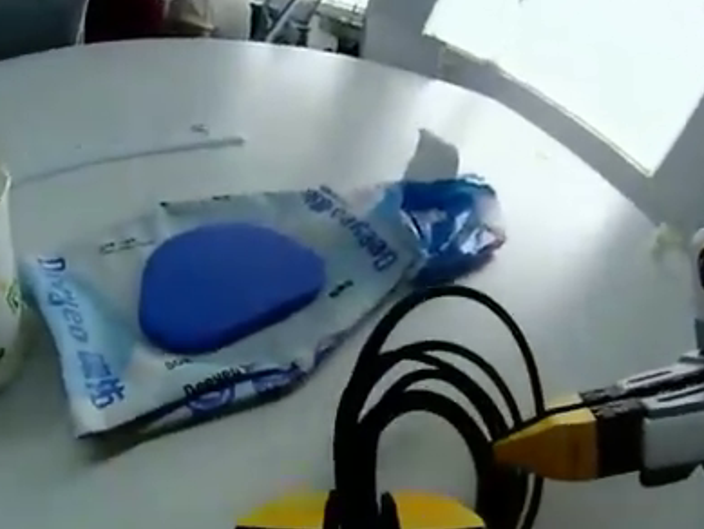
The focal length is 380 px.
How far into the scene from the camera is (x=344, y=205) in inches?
10.94

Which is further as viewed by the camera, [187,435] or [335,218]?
[335,218]

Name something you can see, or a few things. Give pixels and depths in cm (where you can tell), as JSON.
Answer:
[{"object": "pouch", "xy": [223, 305], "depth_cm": 18.4}, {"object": "black cable coil", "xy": [424, 395]}]

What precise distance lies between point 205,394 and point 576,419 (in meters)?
0.151

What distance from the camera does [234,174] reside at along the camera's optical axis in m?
0.292

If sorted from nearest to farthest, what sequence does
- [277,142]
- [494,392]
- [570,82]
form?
[494,392]
[277,142]
[570,82]

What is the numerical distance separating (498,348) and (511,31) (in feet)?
8.172

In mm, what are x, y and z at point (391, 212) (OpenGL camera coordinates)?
(27, 36, -265)

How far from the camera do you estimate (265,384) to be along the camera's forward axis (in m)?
0.165

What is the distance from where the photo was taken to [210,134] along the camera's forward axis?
33.4 cm

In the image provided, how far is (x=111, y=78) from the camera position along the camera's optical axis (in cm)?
41.4

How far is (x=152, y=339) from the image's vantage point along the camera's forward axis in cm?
16.2

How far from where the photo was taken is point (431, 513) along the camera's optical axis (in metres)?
0.083

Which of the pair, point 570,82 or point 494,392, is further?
point 570,82

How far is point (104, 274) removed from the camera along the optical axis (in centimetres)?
18.2

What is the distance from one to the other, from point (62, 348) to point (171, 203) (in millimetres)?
121

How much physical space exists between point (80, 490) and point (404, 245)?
0.234 m

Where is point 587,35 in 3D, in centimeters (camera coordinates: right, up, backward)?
(127.6, 135.7, -158.2)
